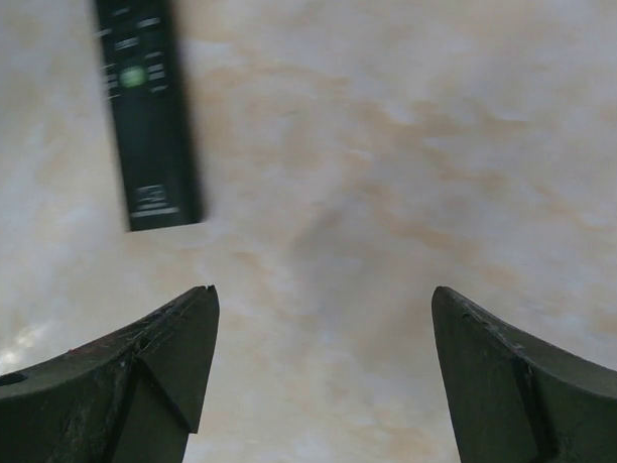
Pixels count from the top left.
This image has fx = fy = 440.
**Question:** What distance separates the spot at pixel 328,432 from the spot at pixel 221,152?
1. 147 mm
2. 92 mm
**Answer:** 1.

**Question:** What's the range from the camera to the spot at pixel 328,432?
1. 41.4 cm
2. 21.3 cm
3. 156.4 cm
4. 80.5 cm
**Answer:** 2.

